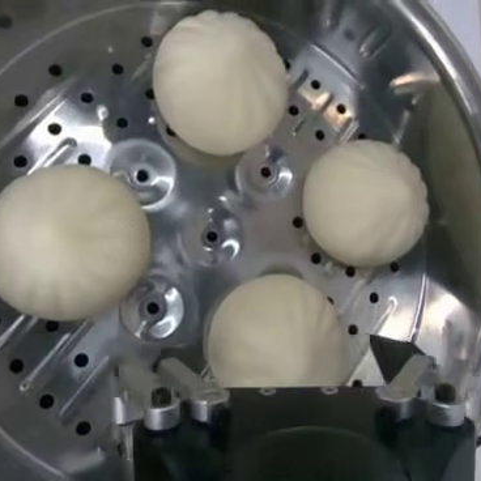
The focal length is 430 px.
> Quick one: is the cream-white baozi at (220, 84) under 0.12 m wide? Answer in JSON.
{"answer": true}
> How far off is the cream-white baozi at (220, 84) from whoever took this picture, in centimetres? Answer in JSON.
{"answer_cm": 21.9}
